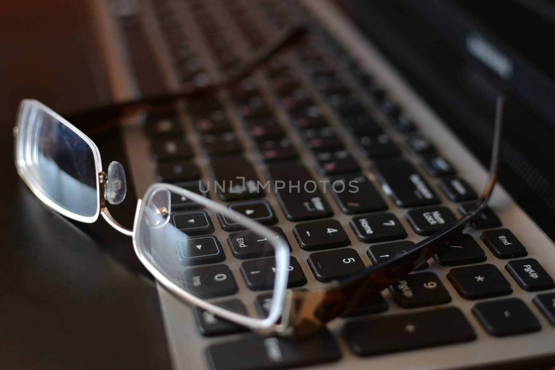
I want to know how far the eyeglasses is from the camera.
Roughly 215mm.
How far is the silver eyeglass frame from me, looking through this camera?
About 213mm from the camera.
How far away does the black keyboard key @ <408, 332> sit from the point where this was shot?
Roughly 188mm from the viewpoint.
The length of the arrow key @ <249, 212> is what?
It's about 15mm long.
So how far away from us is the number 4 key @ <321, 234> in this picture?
That's 217mm.
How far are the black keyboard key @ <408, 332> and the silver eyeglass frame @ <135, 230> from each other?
Estimated: 74mm.
